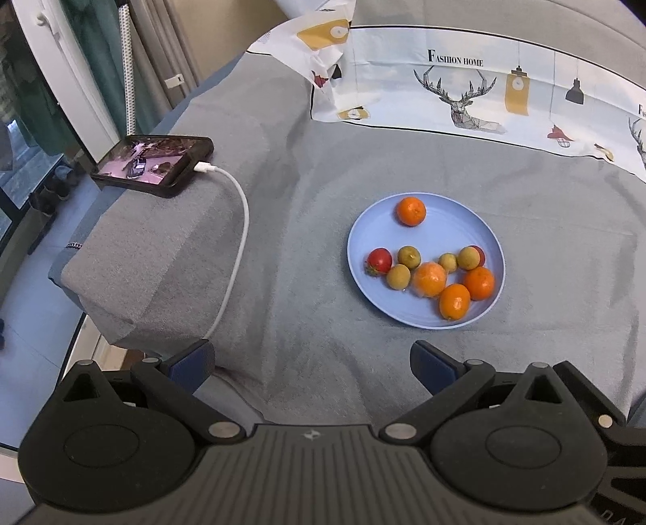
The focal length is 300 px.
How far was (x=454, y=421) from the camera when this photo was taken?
6.0 centimetres

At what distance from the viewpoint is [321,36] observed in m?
0.47

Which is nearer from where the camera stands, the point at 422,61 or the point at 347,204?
the point at 347,204

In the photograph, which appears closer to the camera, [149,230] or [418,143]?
[149,230]

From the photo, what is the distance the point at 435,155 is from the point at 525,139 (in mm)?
237

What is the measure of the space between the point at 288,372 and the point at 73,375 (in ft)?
0.82

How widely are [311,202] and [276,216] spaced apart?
0.226ft

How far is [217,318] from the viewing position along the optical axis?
23.7 cm

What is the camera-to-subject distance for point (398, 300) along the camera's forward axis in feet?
1.07

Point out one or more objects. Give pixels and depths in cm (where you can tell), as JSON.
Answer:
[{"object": "printed pillowcase", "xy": [485, 85], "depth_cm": 49.6}, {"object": "black phone", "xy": [154, 164], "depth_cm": 25.8}, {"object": "light blue plate", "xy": [428, 317], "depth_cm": 30.9}, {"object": "white cable", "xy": [245, 223]}]

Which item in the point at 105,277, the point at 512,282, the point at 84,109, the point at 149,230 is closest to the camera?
the point at 105,277

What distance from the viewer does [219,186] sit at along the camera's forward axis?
27.0 centimetres

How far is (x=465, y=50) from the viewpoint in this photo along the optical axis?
45.1 centimetres

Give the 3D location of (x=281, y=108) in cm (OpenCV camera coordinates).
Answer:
(-4.7, -22.9, 37.9)

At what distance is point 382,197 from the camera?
0.42m

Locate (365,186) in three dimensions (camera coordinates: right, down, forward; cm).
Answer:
(7.6, -12.5, 43.5)

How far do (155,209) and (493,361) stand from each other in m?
0.37

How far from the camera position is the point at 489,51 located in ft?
1.42
